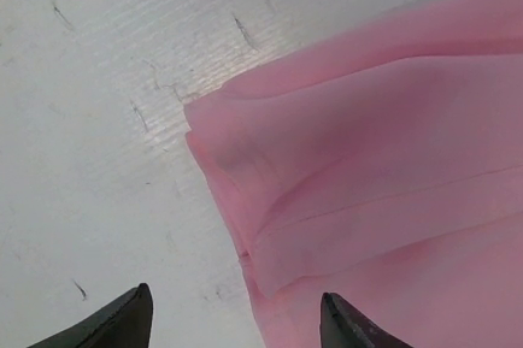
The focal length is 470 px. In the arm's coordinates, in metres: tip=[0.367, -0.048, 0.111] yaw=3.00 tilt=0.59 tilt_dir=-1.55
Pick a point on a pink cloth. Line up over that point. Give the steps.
Pink cloth: at (430, 166)
Spot straight below the gripper: (264, 221)
Gap right in the picture ≈ 0.079 m
Gap up in the picture ≈ 0.031 m
Picture right, in the arm's axes = (cos(yaw), sin(yaw)) = (cos(3.00), sin(3.00)) = (-0.990, 0.141)
Picture up, in the arm's axes = (-sin(yaw), cos(yaw)) = (-0.141, -0.990)
Move = gap right × picture right + gap up × picture up = 0.079 × (-0.990, 0.141) + 0.031 × (-0.141, -0.990) = (-0.083, -0.020) m
Target = tip + move = (0.367, -0.048) + (-0.083, -0.020) = (0.284, -0.068) m
Length of the move = √((-0.083)² + (-0.020)²) = 0.085 m
Lined up to begin with (within 0.02 m)? 0.085 ≥ 0.02, so no
